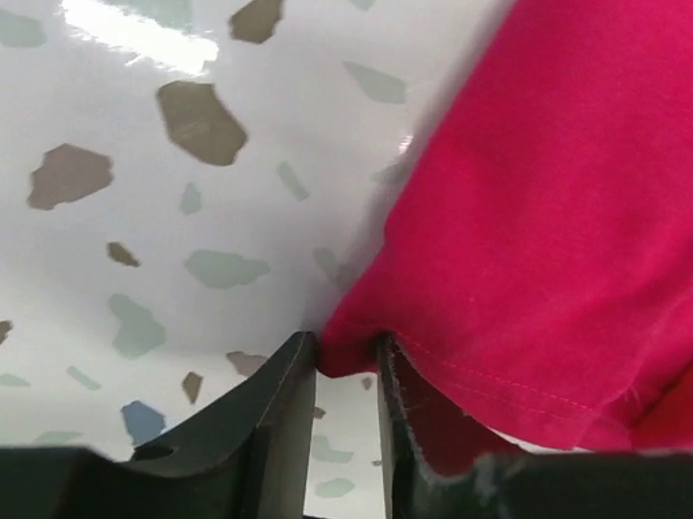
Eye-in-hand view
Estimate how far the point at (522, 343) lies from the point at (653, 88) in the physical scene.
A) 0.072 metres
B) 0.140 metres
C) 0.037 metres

A

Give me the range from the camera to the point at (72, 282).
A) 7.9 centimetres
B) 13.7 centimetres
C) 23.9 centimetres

B

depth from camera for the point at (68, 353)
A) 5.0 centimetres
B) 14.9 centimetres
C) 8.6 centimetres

B

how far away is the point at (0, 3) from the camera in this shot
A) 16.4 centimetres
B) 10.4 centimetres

B

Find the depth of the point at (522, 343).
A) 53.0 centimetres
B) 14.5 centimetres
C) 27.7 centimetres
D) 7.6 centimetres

B

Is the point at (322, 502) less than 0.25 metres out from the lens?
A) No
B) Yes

B

